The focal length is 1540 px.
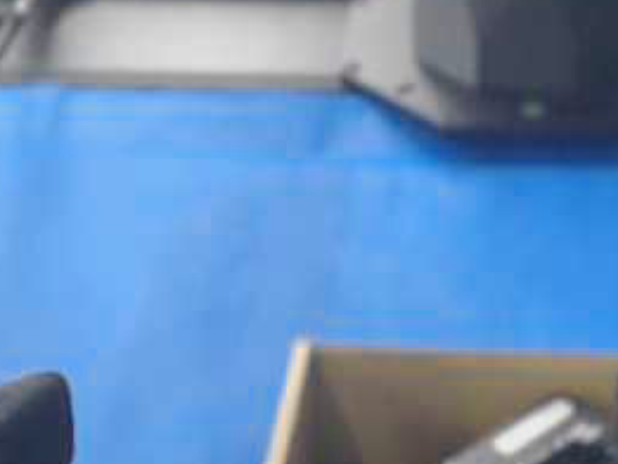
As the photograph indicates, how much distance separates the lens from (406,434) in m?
0.565

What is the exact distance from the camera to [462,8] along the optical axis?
798mm

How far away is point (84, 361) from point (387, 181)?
0.194 metres

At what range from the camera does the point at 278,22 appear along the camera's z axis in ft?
3.035

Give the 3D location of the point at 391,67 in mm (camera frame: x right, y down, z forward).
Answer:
(45, -88, 840)

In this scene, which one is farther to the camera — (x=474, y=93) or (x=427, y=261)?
(x=474, y=93)

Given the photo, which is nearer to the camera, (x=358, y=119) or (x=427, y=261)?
(x=427, y=261)

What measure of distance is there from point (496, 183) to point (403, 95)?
7.9 centimetres

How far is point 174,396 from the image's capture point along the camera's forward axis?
636 millimetres

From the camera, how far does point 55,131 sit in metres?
0.825

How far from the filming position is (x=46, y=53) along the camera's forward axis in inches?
35.55

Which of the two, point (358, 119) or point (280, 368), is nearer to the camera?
point (280, 368)

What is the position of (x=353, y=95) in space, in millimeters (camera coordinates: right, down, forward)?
(24, -74, 846)

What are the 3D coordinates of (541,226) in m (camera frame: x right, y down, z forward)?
(0.110, -0.003, 0.733)

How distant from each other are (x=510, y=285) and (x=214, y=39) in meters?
0.295

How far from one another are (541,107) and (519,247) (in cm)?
10.7

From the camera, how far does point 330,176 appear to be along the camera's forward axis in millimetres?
778

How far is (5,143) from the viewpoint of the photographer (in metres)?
0.817

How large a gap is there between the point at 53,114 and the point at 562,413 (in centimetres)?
40.1

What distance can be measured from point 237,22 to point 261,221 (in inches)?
8.56

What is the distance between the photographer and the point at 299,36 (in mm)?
909
